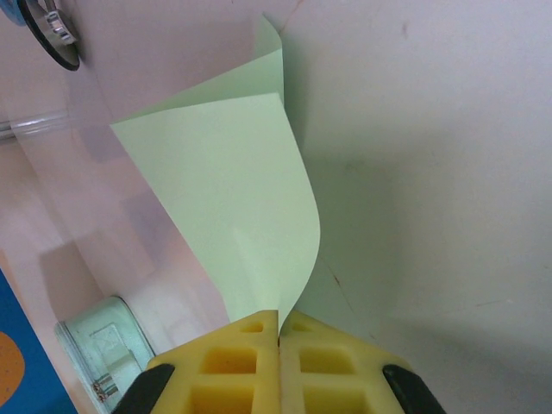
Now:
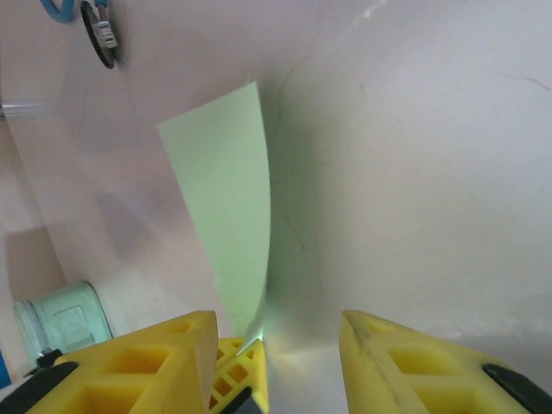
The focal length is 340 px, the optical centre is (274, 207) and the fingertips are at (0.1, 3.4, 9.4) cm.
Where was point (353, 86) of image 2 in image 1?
[385, 31]
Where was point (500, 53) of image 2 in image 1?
out of view
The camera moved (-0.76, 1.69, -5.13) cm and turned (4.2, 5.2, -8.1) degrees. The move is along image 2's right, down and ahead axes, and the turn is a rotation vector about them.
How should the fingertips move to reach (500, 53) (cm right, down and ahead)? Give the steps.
Match in image 1: out of view, so can't triangulate
Depth ≈ 9.5 cm
Right of the camera = (x − centre x) × depth ÷ focal length = (500 − 274) × 9.5 ÷ 340 = 6.3 cm
Down from the camera = (y − centre y) × depth ÷ focal length = (53 − 207) × 9.5 ÷ 340 = -4.3 cm
Offset = (right, down, depth) − fingertips = (6.3, -4.3, 9.5) − (0.1, 3.4, 9.4) = (6.2, -7.7, 0.1) cm
Between the fingers? no
